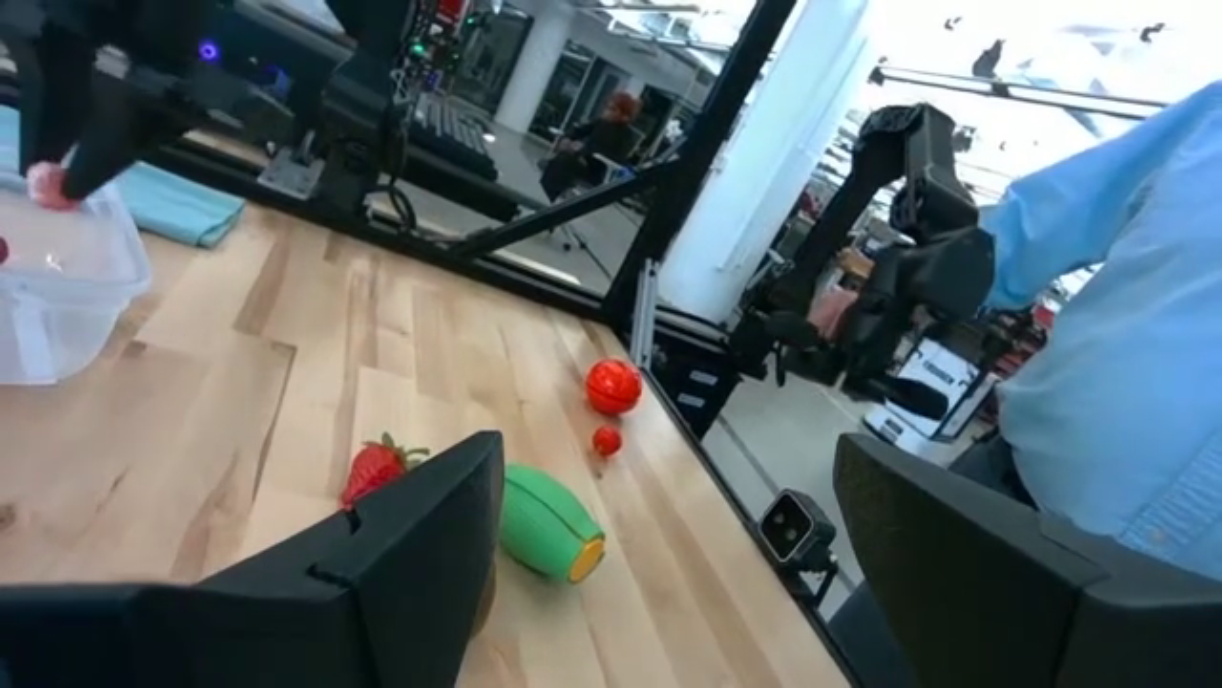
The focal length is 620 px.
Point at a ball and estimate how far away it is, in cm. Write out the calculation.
Location: (613, 379)
Edge pixels: (587, 387), (642, 387)
Apparent size = 642 - 587 = 55 px
Actual size: about 5.4 cm
Distance = focal length * actual size / apparent size = 620 * 5.4 / 55 = 60.9 cm
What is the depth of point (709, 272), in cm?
388.6
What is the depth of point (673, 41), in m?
3.996
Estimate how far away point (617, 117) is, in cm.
394.1
